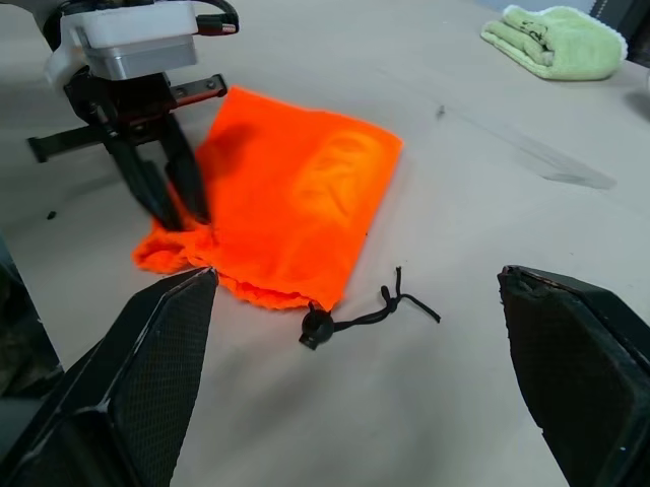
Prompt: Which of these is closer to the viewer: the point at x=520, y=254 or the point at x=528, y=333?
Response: The point at x=528, y=333.

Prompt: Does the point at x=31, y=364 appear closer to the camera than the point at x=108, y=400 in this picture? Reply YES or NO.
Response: NO.

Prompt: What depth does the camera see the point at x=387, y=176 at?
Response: 29.8 cm.

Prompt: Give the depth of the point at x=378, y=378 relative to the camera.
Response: 19.5 cm.

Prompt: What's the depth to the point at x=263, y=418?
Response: 17.6 cm.

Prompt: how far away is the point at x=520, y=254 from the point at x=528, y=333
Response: 20.4 cm.

